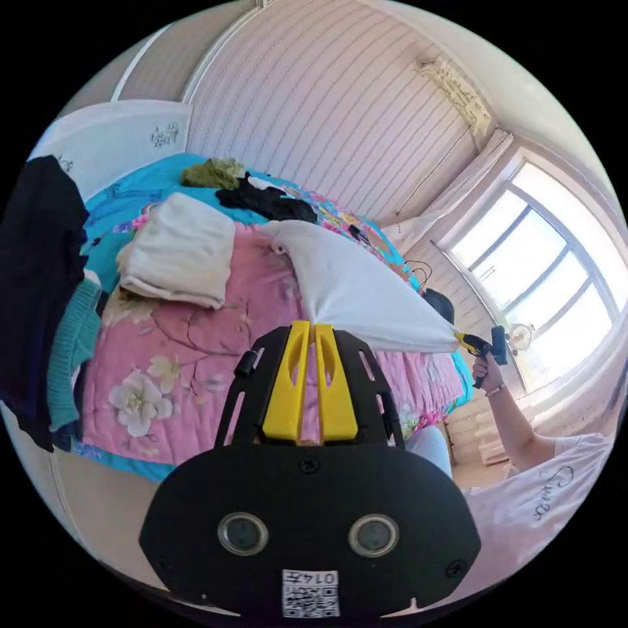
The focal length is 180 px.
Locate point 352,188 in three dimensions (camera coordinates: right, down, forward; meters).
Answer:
(0.430, -1.527, 1.791)

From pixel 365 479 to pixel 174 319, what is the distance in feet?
1.634

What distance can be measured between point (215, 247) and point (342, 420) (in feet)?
1.758

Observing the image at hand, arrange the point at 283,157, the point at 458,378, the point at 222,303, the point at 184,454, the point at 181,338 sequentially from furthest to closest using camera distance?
1. the point at 283,157
2. the point at 458,378
3. the point at 222,303
4. the point at 181,338
5. the point at 184,454

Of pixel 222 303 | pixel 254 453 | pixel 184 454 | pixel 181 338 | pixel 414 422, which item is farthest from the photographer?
pixel 414 422

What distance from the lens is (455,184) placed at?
60.63 inches

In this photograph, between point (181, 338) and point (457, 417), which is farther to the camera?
point (457, 417)

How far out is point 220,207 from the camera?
771 millimetres

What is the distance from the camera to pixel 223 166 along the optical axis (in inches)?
35.43

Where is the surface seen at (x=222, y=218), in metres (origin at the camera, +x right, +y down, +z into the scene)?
(-0.293, -0.321, 0.485)

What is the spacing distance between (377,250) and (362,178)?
0.997 meters

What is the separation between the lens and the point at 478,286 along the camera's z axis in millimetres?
1655

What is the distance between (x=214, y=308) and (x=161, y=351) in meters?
0.178

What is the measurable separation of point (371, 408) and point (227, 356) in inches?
16.33

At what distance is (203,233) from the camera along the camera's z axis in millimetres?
426

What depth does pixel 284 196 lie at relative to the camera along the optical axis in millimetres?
1241

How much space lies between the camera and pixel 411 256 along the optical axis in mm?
2316

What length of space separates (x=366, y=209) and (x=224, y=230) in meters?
2.115

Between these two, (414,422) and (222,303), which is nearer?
(222,303)

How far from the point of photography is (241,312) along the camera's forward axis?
0.496m

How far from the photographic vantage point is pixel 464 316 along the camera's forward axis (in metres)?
1.663

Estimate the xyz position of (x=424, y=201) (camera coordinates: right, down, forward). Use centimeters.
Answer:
(145.4, -160.9, 191.8)
